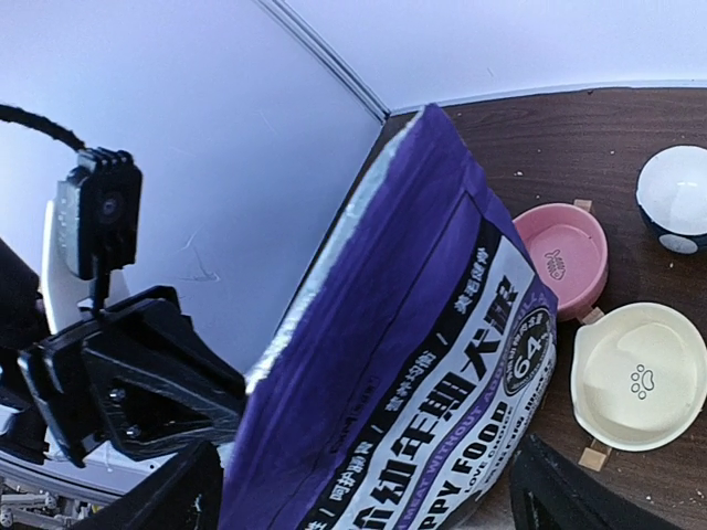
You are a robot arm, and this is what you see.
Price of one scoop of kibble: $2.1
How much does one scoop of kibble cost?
One scoop of kibble costs $2.1.
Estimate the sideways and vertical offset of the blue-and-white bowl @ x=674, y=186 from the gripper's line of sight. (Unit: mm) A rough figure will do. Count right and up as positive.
+337, +43
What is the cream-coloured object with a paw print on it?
It is a shallow pet bowl.
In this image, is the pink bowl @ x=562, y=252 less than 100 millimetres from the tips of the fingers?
no
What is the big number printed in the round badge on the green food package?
The package is purple; the number is 64.
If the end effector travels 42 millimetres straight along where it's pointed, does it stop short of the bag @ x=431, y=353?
yes
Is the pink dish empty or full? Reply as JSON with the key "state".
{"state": "empty"}
